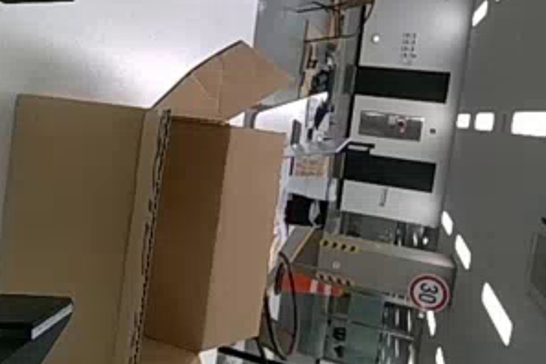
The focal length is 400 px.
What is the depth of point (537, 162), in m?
4.495
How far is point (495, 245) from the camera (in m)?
5.499
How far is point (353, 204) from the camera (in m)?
10.496
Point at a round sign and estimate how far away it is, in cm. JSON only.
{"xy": [431, 293], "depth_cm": 469.1}
